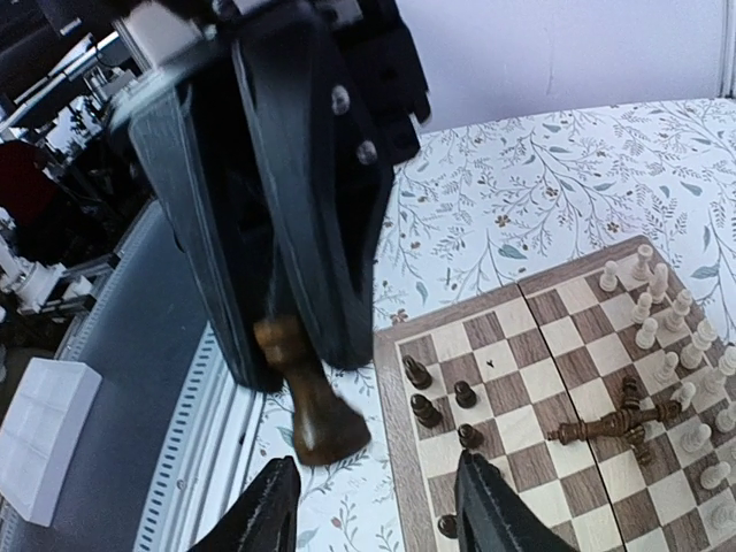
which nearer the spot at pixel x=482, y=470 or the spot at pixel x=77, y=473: spot at pixel x=482, y=470
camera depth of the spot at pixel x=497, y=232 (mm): 418
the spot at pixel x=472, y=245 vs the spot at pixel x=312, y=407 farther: spot at pixel x=472, y=245
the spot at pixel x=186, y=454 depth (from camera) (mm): 364
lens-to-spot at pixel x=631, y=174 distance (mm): 398
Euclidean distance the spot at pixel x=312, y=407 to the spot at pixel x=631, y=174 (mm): 490
